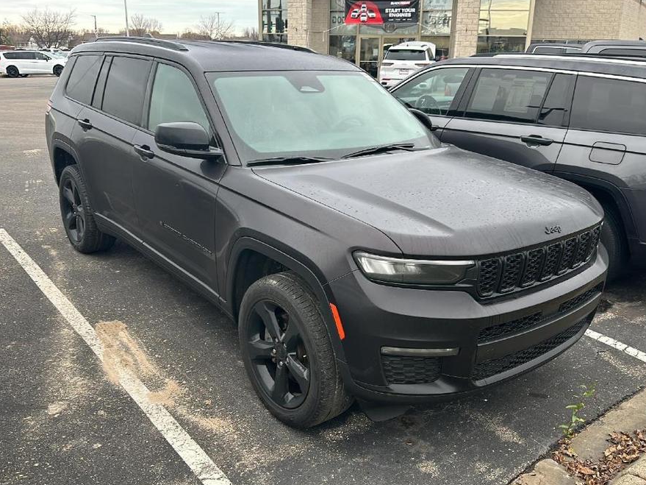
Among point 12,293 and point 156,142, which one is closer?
point 156,142

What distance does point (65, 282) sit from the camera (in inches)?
190

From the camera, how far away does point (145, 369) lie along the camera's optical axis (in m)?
3.58

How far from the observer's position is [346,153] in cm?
351

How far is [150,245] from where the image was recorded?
13.6ft

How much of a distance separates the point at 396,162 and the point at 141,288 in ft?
8.00

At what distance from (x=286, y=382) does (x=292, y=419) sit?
19cm

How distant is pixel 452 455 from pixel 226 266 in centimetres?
151

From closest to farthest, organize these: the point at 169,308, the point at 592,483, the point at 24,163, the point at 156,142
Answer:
the point at 592,483 < the point at 156,142 < the point at 169,308 < the point at 24,163

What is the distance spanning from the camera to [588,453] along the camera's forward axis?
2.91m

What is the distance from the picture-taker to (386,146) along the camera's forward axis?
3.73m

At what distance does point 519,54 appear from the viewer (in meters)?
5.59

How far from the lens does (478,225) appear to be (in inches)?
103

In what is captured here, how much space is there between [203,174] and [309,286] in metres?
1.07

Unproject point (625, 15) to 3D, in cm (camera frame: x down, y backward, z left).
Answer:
(-1202, -3142, -1603)

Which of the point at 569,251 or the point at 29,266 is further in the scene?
the point at 29,266

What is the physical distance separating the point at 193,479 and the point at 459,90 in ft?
14.6

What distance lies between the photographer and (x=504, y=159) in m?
5.23

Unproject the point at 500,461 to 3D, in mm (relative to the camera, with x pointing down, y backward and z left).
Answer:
(1046, -2855, -849)

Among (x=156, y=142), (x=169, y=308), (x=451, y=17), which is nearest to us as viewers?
(x=156, y=142)

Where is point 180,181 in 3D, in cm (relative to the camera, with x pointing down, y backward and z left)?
(-37, -361, 86)

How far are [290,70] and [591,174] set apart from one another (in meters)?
2.52

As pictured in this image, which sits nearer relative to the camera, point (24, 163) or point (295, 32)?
point (24, 163)
